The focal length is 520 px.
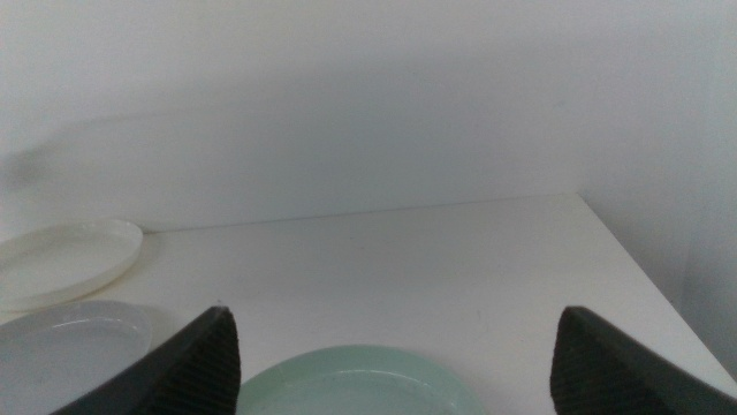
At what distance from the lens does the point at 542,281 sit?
0.48 m

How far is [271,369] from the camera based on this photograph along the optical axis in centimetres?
38.2

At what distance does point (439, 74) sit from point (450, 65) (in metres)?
0.02

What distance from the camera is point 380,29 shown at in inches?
22.48

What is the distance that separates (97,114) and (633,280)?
0.60 m

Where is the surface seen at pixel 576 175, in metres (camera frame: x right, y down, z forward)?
(0.262, -0.042, 0.635)

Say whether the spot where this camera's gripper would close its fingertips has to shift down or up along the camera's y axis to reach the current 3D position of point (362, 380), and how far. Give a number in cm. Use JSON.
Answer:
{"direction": "down", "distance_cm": 9.2}

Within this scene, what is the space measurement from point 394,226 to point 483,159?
0.14 m

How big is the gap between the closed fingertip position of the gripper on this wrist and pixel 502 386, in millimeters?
274

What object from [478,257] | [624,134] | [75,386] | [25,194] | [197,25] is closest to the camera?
[75,386]

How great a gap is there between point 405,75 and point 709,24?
1.081ft

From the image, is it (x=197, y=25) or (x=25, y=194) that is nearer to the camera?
(x=197, y=25)

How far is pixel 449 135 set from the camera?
61.8 cm

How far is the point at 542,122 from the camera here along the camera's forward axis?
24.01 inches

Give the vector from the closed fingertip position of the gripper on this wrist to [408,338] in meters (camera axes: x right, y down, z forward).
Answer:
(0.031, 0.072, 0.304)

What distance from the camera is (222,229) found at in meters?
0.67

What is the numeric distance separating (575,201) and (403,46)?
0.28 meters

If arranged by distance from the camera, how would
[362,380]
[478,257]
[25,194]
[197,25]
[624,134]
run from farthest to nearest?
[25,194]
[624,134]
[197,25]
[478,257]
[362,380]

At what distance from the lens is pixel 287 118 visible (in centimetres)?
61.4

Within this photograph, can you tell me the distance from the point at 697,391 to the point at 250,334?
408 millimetres

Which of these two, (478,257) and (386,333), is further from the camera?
(478,257)

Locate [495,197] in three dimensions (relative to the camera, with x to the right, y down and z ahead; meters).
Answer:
(0.168, -0.016, 0.650)

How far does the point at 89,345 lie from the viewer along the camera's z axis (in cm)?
46.2

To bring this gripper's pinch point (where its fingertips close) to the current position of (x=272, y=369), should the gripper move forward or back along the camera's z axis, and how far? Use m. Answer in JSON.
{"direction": "forward", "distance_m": 0.263}

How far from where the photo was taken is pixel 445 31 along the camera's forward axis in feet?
1.87

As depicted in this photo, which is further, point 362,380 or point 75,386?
point 75,386

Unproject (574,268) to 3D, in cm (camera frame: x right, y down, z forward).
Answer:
(20.2, 5.5, 49.4)
